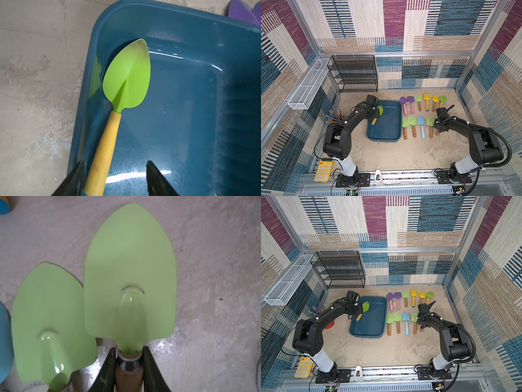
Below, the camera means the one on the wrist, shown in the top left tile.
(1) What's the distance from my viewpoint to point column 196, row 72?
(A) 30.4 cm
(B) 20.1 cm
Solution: (B) 20.1 cm
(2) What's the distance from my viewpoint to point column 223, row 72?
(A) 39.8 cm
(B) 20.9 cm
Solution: (B) 20.9 cm
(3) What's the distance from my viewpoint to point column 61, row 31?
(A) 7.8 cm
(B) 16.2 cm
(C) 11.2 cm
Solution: (B) 16.2 cm
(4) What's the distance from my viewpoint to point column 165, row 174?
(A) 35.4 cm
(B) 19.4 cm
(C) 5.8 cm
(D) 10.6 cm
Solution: (B) 19.4 cm
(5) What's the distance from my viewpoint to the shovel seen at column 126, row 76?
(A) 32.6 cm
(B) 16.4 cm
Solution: (B) 16.4 cm
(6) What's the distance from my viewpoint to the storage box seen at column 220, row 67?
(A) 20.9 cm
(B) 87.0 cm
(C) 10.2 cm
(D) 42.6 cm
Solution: (A) 20.9 cm
